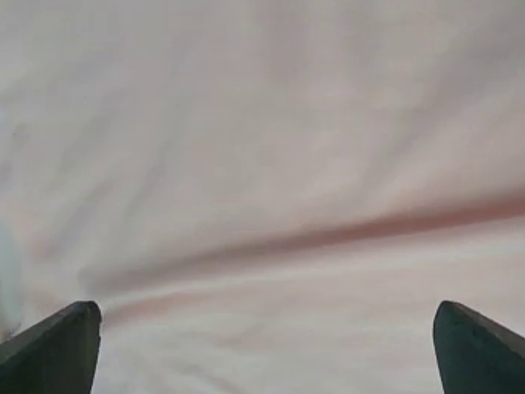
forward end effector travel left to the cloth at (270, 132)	14.1 centimeters
